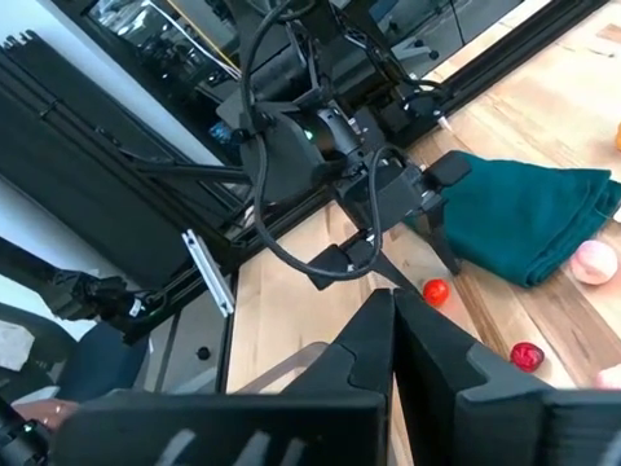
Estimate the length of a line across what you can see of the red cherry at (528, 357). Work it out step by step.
Physical span ≈ 2.2 cm
Opposite edges: (513, 347), (539, 365)
Apparent span = √((539 − 513)² + (365 − 347)²) = 32 px
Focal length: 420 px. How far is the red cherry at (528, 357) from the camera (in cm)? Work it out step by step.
Distance = focal length × physical span / apparent span = 420 × 2.2 / 32 = 28.9 cm
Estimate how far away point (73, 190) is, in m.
2.693
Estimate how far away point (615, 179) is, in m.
0.384
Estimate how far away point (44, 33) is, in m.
2.808
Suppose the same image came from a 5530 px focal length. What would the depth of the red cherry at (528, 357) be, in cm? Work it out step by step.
Distance = focal length × physical span / apparent span = 5530 × 2.2 / 32 = 380.2 cm
